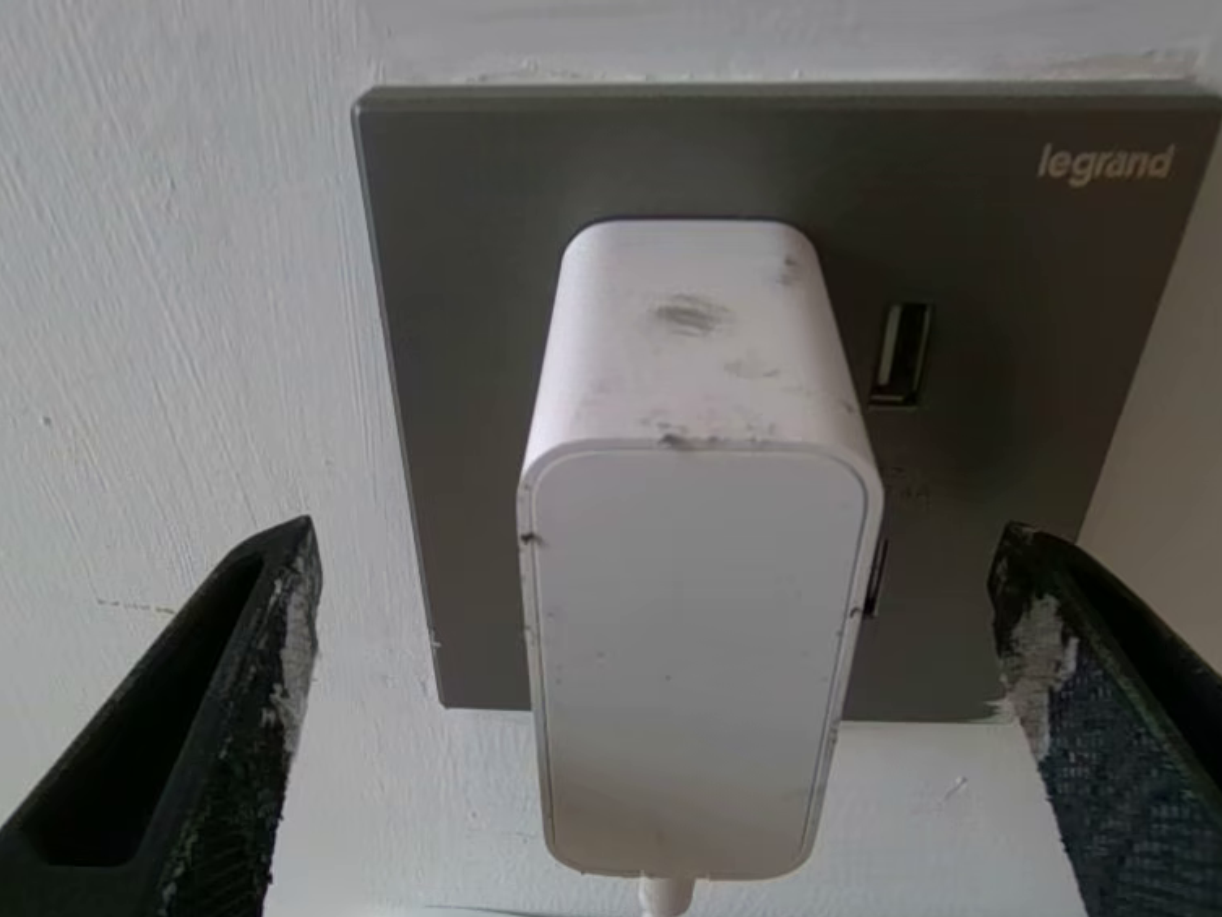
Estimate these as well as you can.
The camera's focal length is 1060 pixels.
The actual length of the white adapter located at (697, 650) is close to 7 cm.
In reality, the white adapter located at (697, 650) is 3 cm wide.
Comparing how far the dark grey wall socket located at (471, 325) and the white adapter located at (697, 650) are from the camera, the farther is the dark grey wall socket.
